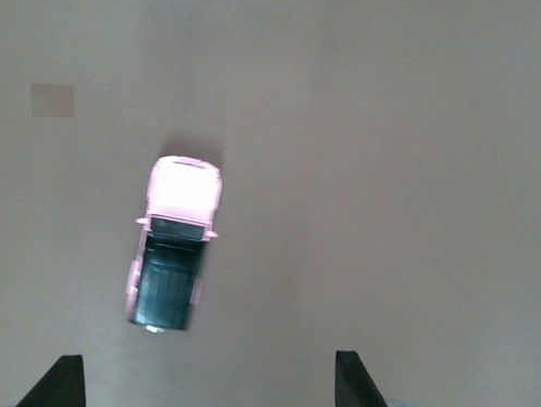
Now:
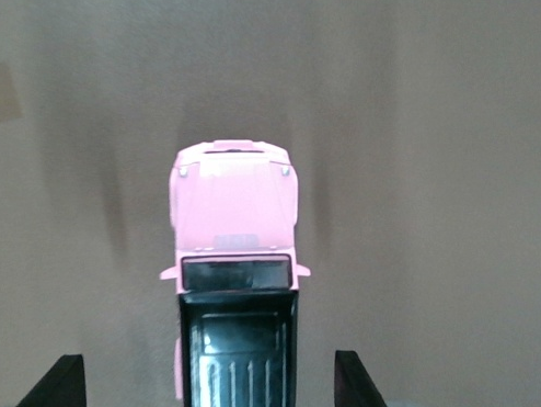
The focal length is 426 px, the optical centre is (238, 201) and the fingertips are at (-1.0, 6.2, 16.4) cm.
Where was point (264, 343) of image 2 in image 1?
[183, 265]
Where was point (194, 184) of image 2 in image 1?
[164, 177]
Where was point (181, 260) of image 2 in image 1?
[150, 215]
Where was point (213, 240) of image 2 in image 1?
[168, 209]
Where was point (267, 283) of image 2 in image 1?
[192, 235]
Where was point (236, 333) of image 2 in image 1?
[171, 256]
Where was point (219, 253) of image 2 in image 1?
[171, 216]
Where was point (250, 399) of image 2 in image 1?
[170, 293]
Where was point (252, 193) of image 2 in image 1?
[194, 188]
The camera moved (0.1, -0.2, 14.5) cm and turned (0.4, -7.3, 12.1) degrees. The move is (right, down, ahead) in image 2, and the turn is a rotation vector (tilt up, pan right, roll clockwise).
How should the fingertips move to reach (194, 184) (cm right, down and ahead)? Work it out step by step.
Same point in image 1: (164, 177)
Lens distortion: small
Without the rotation = (164, 177) rotated by (-0.4, 7.3, -12.1) degrees = (216, 190)
Disparity in x = 216 - 194 = 22 px
Pixels from centre = 216 - 238 = -22 px
Depth = (focal length * move right - pixels from centre * move ahead) / disparity = (426 * 0.1 - (-22) * 14.5) / 22 = (42.6 - (-319)) / 22 = 361.6 / 22 = 16.4 cm
Right of the camera = (x - centre x) * depth / focal length = (194 - 238) * 16.4 / 426 = -1.7 cm
Down from the camera = (y - centre y) * depth / focal length = (184 - 201) * 16.4 / 426 = -0.7 cm
Offset = (right, down, depth) - fingertips = (-1.7, -0.7, 16.4) - (-1.0, 6.2, 16.4) = (-0.7, -6.9, 0.0) cm
Would closing now pinch that exact spot? no
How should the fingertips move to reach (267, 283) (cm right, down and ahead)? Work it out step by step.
Same point in image 1: (192, 235)
Lens distortion: small
Without the rotation = (192, 235) rotated by (-0.4, 7.3, -12.1) degrees = (254, 241)
Disparity in y = 241 - 283 = -42 px
Pixels from centre = 241 - 201 = 40 px
Depth = (focal length * move down - pixels from centre * move ahead) / disparity = (426 * (-0.2) - 40 * 14.5) / (-42) = (-85.2 - 580) / (-42) = -665.2 / (-42) = 15.8 cm
Right of the camera = (x - centre x) * depth / focal length = (267 - 238) * 15.8 / 426 = 1.1 cm
Down from the camera = (y - centre y) * depth / focal length = (283 - 201) * 15.8 / 426 = 3.0 cm
Offset = (right, down, depth) - fingertips = (1.1, 3.0, 15.8) - (-1.0, 6.2, 16.4) = (2.1, -3.2, -0.6) cm
Would closing now pinch that exact spot? no
